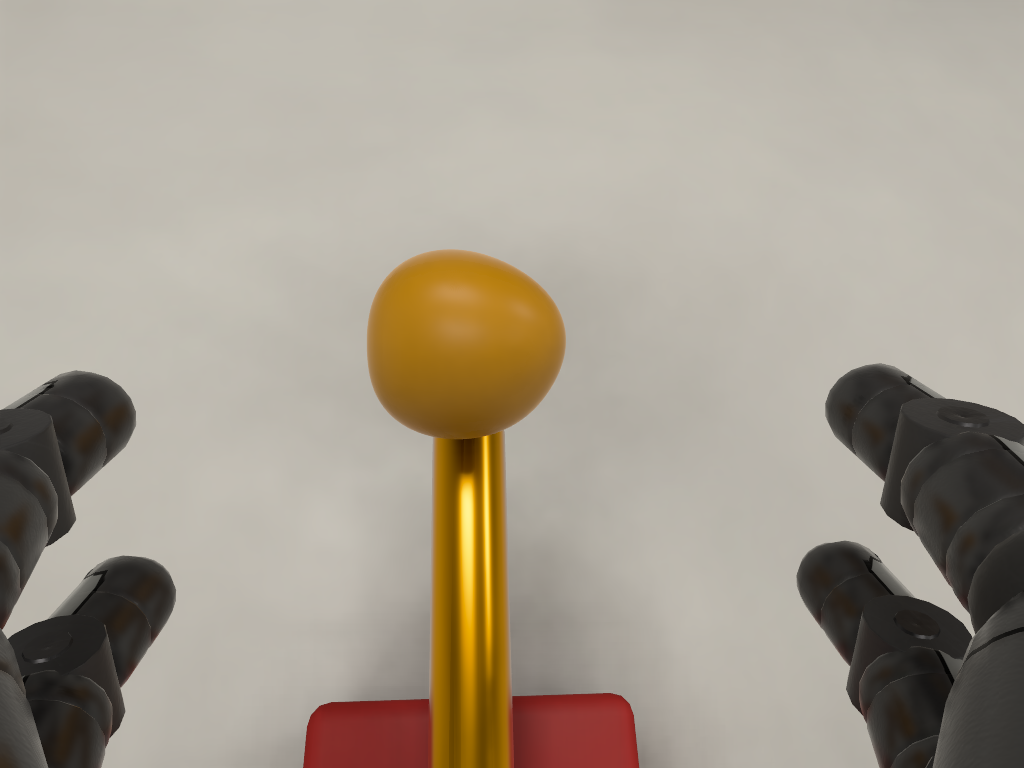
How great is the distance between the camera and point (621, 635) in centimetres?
26.0

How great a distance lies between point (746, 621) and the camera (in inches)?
10.38

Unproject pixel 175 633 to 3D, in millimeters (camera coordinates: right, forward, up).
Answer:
(-118, 254, -88)

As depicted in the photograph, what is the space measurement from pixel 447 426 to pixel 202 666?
0.495 feet

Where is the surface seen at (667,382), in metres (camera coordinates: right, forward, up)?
(0.067, 0.311, 0.001)

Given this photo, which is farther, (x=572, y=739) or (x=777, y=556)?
(x=777, y=556)

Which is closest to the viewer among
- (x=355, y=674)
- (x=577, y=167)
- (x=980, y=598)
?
(x=980, y=598)

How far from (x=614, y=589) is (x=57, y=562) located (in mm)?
204

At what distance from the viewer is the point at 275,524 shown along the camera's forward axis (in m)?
0.274

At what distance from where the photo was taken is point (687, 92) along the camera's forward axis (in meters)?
0.400

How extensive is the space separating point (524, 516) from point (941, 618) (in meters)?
0.174

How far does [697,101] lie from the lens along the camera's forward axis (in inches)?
15.63

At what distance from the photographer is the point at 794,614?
26.5cm

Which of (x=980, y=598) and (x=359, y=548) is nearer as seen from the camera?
(x=980, y=598)

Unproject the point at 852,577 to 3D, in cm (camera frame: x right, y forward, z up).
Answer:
(6.2, 13.2, -3.5)

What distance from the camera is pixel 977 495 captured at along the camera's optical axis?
0.087m

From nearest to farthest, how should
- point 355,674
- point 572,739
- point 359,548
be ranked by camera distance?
1. point 572,739
2. point 355,674
3. point 359,548

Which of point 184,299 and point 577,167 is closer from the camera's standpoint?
point 184,299

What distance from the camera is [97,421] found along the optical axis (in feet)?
0.373

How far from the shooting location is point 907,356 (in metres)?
0.322

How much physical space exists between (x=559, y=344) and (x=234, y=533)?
0.556 ft

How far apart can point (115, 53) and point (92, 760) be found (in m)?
0.411

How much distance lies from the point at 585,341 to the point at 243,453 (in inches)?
5.90
